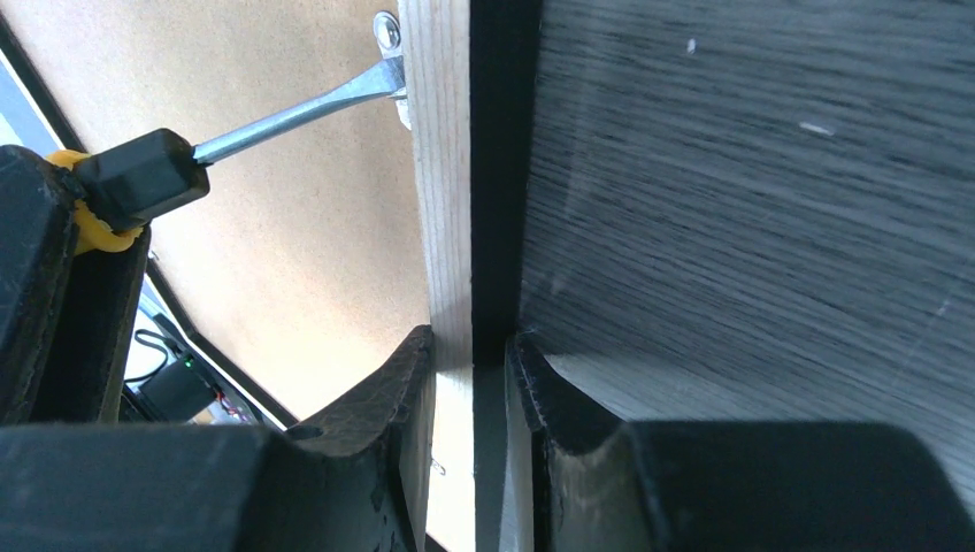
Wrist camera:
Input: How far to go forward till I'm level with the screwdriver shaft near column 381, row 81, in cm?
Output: 1.3
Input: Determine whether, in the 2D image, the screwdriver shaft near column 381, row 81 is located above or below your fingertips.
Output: above
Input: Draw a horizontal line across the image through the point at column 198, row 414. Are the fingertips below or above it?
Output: above
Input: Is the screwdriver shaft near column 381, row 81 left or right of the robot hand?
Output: left
